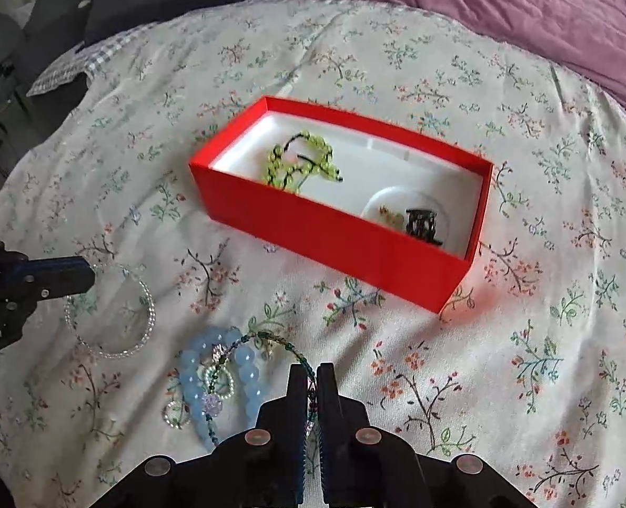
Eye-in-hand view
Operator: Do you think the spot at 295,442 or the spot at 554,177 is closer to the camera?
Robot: The spot at 295,442
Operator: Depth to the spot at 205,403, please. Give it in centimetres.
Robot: Approximately 16.6 cm
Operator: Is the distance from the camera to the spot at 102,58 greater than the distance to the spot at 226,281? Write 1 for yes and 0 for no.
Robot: 1
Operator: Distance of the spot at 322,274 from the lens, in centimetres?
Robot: Approximately 20.6 cm
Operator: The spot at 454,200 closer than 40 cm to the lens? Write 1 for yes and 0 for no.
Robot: 1
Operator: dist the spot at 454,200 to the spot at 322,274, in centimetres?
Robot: Approximately 9.8 cm
